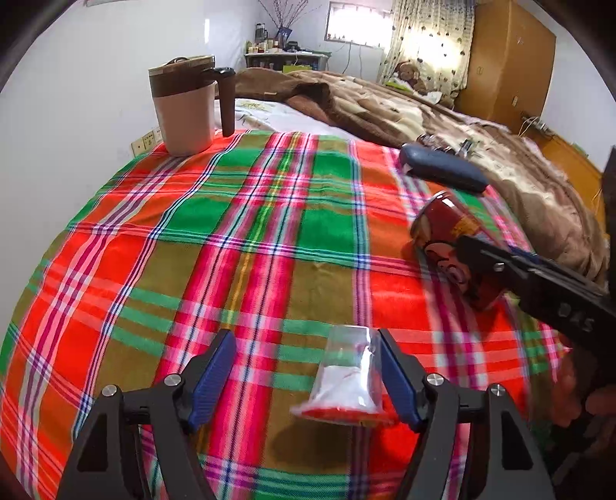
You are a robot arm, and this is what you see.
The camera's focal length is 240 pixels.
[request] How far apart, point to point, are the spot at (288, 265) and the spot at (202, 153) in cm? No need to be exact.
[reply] 22 centimetres
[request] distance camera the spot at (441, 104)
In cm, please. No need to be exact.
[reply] 165 centimetres
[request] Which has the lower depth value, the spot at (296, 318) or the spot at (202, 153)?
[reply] the spot at (296, 318)
